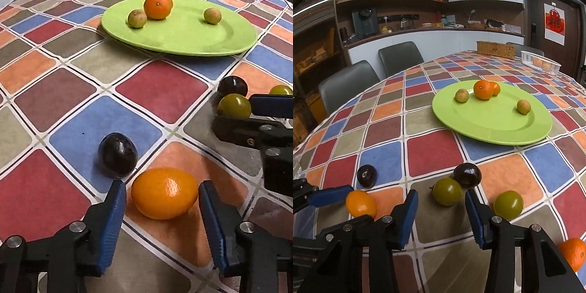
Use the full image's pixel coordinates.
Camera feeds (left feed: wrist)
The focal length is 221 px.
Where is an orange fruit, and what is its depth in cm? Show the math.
Location: (164, 192)
Endpoints: (164, 166), (164, 220)
Size in the image = 220 - 166 = 54 px
Real size ≈ 3.0 cm
Depth = focal length · real size / size in the image = 221 · 3.0 / 54 = 12.3 cm
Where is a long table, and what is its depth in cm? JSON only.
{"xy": [28, 87], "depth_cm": 19.9}
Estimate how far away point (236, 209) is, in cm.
9.2
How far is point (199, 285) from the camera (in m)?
0.102
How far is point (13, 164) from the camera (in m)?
0.142
